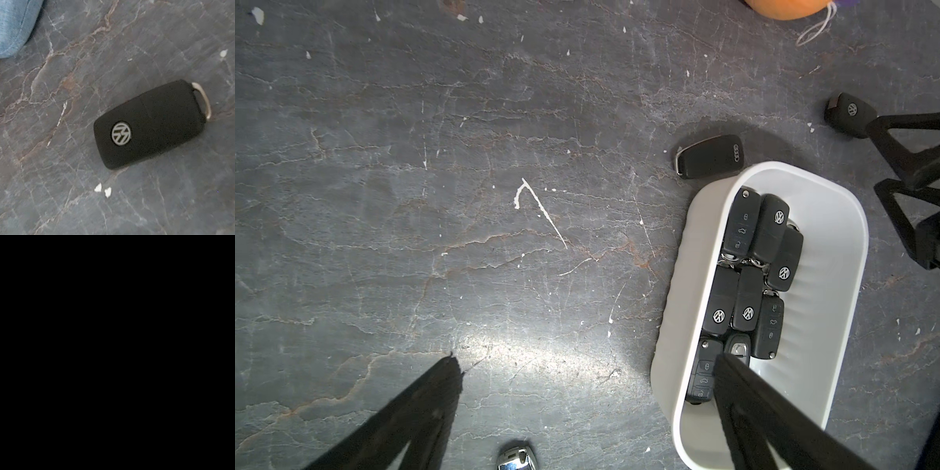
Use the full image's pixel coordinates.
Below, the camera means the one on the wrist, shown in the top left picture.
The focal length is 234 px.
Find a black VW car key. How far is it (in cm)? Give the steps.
Position in the image: (149, 125)
Endpoints: (140, 94), (164, 151)
Apparent size = √((164 − 140)² + (151 − 94)²) = 62 px
Real size ≈ 3.3 cm
Depth = focal length × real size / apparent size = 234 × 3.3 / 62 = 12.5 cm
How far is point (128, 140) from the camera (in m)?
0.133
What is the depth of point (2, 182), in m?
0.179
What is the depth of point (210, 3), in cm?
14.2
